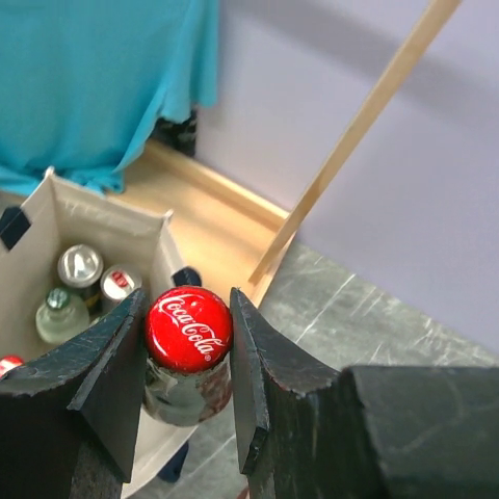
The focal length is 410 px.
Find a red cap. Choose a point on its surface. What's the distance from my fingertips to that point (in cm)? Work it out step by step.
Where the fingertips would meet: at (188, 298), depth ≈ 14.9 cm
Red cap: at (189, 322), depth ≈ 11.8 cm
Forward = object depth - fingertip depth = 11.8 - 14.9 = -3.1 cm
Right of the fingertips ≈ 0.1 cm
Down from the fingertips ≈ 0.3 cm
Distance = √(forward² + right² + down²) = √((-3.1)² + 0.1² + 0.3²) = 3.1 cm
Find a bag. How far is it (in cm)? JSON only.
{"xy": [14, 274], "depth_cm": 43.5}
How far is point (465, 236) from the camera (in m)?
0.61
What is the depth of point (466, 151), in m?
0.53
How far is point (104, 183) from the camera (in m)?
0.73
